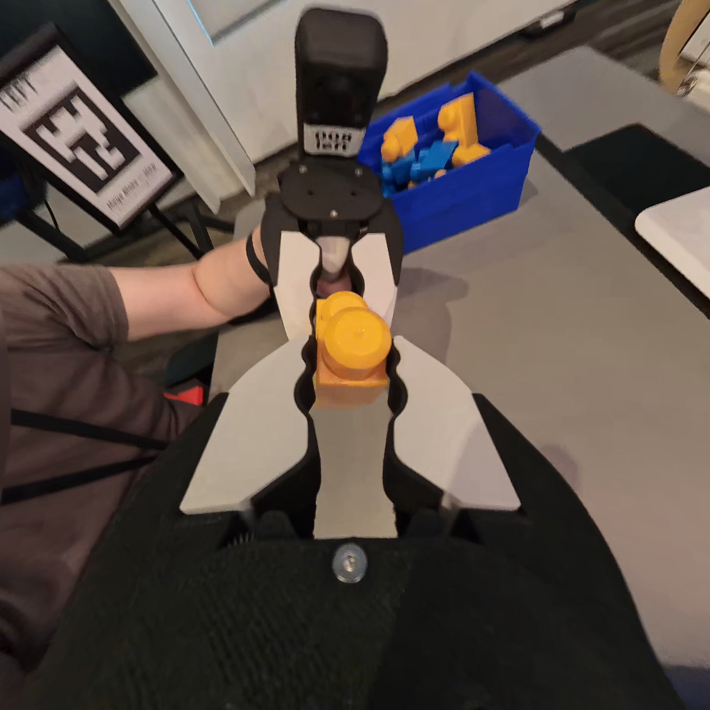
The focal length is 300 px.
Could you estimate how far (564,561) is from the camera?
0.054 meters

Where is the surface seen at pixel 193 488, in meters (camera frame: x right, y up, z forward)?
(-0.036, -0.029, 0.066)

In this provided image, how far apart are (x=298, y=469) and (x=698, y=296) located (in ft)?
1.357

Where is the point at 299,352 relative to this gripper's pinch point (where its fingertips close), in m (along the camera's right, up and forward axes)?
(-0.020, -0.006, -0.032)

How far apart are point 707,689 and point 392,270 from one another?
1.052 ft

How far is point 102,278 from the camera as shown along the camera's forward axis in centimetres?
38.4

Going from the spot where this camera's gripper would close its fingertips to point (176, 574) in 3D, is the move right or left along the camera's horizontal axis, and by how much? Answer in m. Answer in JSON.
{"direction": "left", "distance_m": 0.030}

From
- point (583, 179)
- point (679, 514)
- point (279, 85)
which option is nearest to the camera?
point (679, 514)

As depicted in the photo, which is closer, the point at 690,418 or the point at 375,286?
the point at 375,286

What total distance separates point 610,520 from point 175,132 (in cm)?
299.5

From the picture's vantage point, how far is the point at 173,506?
6.2 cm

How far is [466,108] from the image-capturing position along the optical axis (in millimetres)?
431

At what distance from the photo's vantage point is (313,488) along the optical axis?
7.7 centimetres

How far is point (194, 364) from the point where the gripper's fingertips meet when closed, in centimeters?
62.7

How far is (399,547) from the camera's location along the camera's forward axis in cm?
5.2

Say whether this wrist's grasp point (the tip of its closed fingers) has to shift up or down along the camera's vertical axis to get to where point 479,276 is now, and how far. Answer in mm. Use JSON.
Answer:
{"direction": "up", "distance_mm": 95}

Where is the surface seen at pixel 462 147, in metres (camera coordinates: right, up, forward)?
(0.150, 0.290, 0.417)

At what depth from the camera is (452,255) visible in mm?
417

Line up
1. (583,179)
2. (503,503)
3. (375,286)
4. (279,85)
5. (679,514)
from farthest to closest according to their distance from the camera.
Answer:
(279,85), (583,179), (679,514), (375,286), (503,503)

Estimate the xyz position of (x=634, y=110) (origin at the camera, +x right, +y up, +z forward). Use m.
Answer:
(0.400, 0.350, 0.427)

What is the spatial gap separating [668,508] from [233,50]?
3029 millimetres

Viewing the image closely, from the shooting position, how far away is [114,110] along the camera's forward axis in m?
0.680

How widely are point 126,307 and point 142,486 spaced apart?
16.88 inches

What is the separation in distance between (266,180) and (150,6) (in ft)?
3.413

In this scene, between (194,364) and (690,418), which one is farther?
(194,364)

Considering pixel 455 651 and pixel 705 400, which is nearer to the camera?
pixel 455 651

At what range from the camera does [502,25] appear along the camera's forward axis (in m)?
2.090
